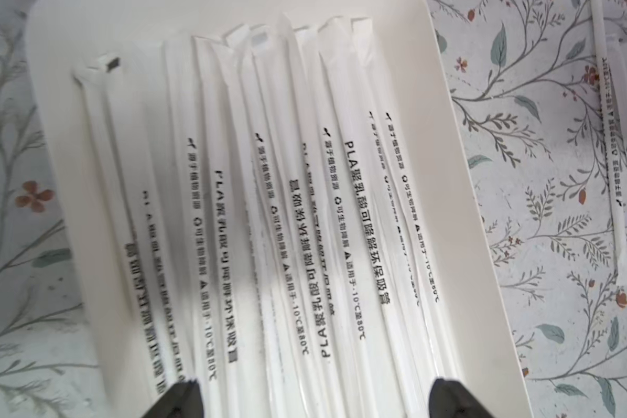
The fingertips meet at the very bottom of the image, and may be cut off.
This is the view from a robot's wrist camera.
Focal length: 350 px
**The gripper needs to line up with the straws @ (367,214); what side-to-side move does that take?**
Approximately 2.3 cm right.

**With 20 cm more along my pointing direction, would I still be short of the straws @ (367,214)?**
No.

